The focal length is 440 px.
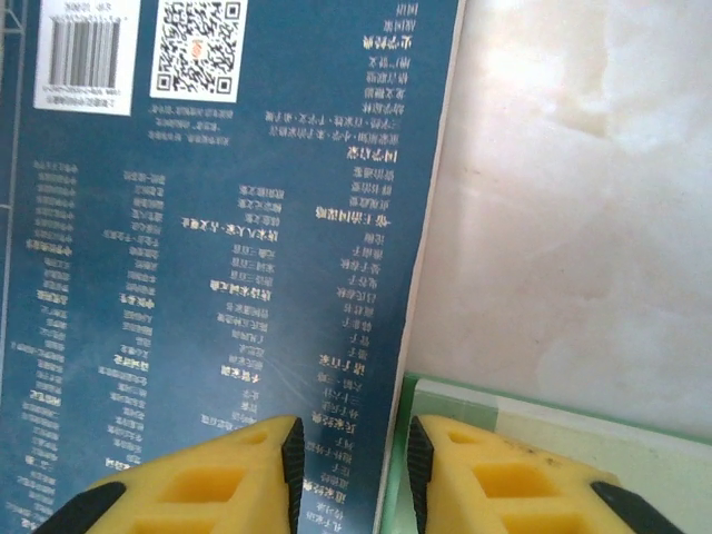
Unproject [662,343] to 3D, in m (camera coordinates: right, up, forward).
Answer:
(0.064, -0.015, 0.091)

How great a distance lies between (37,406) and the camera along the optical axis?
127 millimetres

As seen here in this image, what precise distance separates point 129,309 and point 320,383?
56 mm

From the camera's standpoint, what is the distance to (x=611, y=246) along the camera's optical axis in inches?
3.64

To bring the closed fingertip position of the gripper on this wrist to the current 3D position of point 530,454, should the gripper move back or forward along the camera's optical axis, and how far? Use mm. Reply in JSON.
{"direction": "back", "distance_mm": 22}

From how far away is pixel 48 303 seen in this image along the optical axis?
0.124 metres

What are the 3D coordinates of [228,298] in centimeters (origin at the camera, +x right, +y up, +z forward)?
(-3.2, -0.7, 11.0)

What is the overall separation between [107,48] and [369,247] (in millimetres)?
91

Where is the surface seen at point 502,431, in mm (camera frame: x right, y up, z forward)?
(34, -37, 101)

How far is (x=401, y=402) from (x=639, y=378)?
0.052 m

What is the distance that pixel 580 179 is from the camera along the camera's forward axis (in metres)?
0.093

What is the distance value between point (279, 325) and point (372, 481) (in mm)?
43

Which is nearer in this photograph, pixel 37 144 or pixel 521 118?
pixel 521 118

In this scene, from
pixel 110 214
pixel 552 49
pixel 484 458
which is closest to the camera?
pixel 484 458

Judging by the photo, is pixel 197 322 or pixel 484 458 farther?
pixel 197 322

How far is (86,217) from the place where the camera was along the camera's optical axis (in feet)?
0.396

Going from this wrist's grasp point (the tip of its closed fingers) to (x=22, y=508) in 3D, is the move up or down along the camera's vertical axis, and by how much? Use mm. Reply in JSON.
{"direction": "down", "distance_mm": 36}

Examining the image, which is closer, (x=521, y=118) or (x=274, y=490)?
(x=274, y=490)

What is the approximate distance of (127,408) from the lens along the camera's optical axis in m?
0.119

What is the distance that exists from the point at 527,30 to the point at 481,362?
2.92 inches

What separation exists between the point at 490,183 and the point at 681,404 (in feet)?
0.202

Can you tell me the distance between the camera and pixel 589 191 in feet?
0.305

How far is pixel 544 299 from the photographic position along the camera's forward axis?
9.7cm

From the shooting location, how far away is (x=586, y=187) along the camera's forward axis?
0.093m

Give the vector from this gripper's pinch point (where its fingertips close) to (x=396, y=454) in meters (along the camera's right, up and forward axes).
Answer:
(0.009, -0.009, 0.012)

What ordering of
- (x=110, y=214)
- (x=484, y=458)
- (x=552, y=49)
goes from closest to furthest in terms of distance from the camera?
(x=484, y=458), (x=552, y=49), (x=110, y=214)

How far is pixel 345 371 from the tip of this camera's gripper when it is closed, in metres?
0.017
